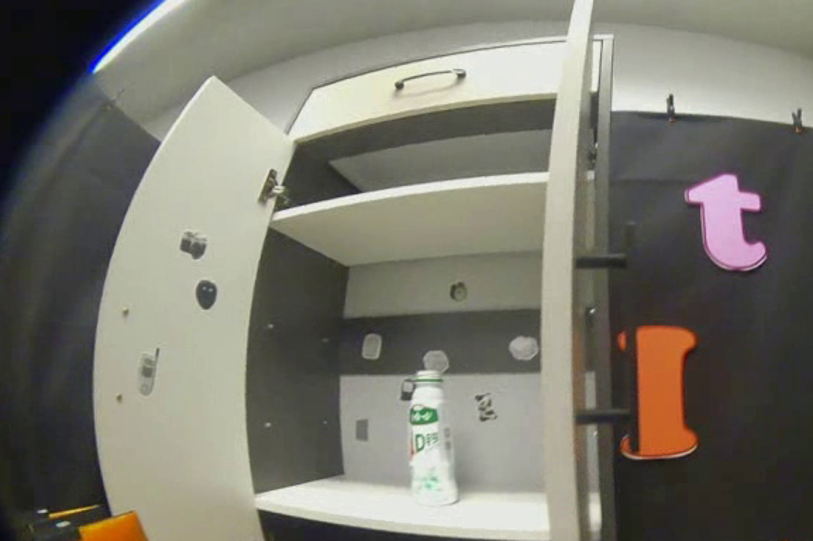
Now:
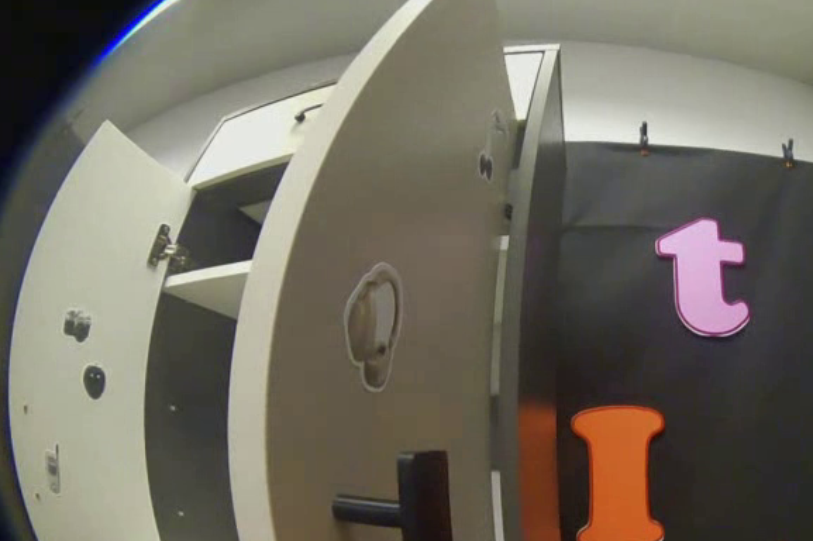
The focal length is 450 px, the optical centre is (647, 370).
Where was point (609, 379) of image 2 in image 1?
[650, 304]
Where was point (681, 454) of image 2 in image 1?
[711, 369]
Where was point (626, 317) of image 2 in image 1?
[662, 253]
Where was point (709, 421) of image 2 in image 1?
[734, 342]
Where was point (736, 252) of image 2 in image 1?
[754, 202]
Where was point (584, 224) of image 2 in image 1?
[623, 178]
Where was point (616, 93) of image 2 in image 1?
[642, 68]
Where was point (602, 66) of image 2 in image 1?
[627, 45]
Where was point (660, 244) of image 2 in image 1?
[688, 194]
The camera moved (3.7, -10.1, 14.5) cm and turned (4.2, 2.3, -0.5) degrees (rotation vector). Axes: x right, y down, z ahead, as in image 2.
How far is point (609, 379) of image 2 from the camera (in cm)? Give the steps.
In image 1: (650, 304)
Lens distortion: too large to triangulate
Depth by eye ≈ 77.8 cm
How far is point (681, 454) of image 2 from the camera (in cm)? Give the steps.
In image 1: (711, 369)
Lens distortion: too large to triangulate
Depth by eye ≈ 78.6 cm
